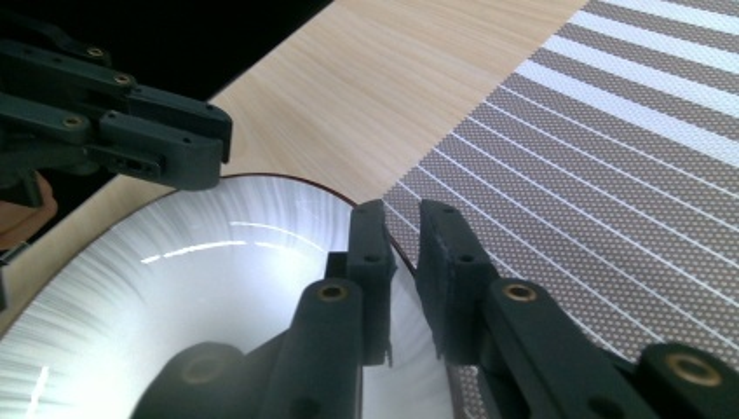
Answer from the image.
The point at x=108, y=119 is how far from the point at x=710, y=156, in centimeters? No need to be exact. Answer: 23cm
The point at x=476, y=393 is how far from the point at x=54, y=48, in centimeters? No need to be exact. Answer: 21cm
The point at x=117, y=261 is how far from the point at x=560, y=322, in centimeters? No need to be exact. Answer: 17cm
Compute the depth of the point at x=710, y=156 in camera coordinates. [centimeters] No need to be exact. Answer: 15cm
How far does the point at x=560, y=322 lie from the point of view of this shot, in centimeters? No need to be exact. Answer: 6cm
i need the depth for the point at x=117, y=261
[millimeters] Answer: 165mm
